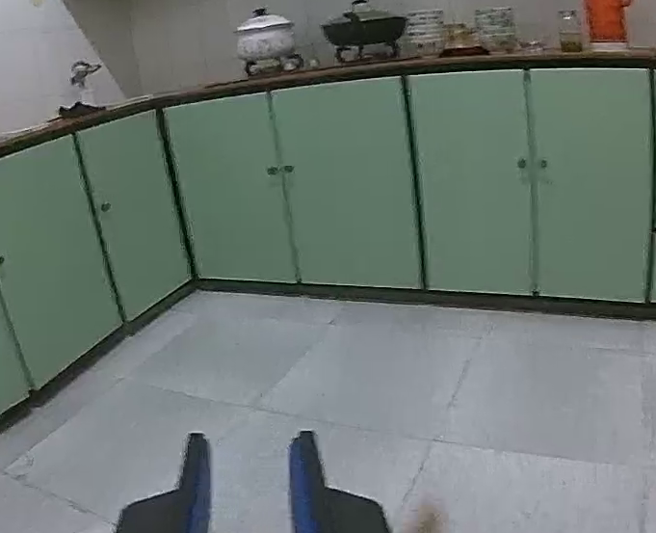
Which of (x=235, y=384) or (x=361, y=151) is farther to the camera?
(x=361, y=151)

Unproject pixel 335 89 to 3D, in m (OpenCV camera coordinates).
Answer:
(0.033, -0.557, 1.810)

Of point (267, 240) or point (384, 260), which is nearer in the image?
point (384, 260)

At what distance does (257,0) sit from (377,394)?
1.744 metres

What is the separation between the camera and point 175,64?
103.52 inches

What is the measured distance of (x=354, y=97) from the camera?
179.7 cm

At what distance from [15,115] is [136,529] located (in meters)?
2.425

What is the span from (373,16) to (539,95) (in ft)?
2.253

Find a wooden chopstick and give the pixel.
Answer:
(428, 524)

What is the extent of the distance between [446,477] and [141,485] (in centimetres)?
68.6

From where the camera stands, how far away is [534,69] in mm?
1534

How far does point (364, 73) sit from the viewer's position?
175.3 centimetres

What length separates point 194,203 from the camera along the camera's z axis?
2214 millimetres

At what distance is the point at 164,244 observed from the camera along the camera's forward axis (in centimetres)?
217.0

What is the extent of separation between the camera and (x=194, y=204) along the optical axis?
87.15 inches

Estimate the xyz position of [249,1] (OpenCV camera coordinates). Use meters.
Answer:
(-0.308, -1.150, 2.370)

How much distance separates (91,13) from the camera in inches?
95.09

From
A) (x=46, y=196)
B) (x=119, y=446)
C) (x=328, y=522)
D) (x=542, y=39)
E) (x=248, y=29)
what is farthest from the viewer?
(x=248, y=29)
